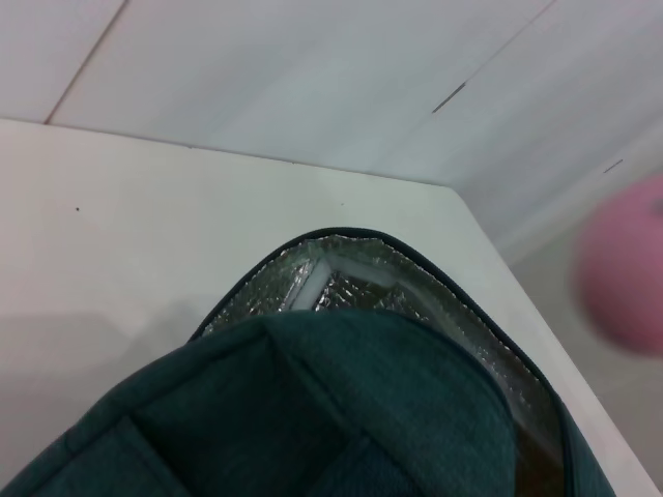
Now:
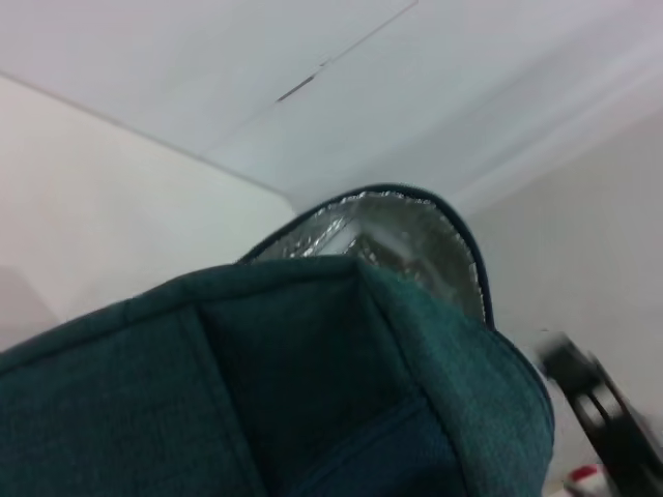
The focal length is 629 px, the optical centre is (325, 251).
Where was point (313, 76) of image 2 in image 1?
[464, 83]
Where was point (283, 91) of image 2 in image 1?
[436, 103]
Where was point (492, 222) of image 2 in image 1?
out of view
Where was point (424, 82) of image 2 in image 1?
[580, 60]
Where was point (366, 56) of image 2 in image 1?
[513, 54]
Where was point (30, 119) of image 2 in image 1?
[234, 177]
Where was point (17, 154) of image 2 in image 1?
[229, 209]
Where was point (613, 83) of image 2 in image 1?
out of view
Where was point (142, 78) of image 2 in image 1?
[314, 122]
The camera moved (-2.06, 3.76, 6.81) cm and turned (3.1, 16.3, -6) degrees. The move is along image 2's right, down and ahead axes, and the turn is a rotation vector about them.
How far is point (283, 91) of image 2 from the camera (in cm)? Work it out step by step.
Match in image 1: (436, 103)
Lens distortion: small
Without the rotation = (436, 103) rotated by (-3.1, -16.3, 6) degrees = (268, 143)
Disparity in y = 143 − 91 = 52 px
Pixels from centre = 143 − 251 = -108 px
Depth = (focal length × move down − pixels from centre × move ahead) / disparity = (629 × 3.76 − (-108) × 6.81) / 52 = (2365.04 − (-735.48)) / 52 = 3100.52 / 52 = 59.6 cm
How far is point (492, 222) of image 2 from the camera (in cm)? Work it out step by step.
Match in image 1: out of view, so can't triangulate
Depth by eye ≈ 168.2 cm
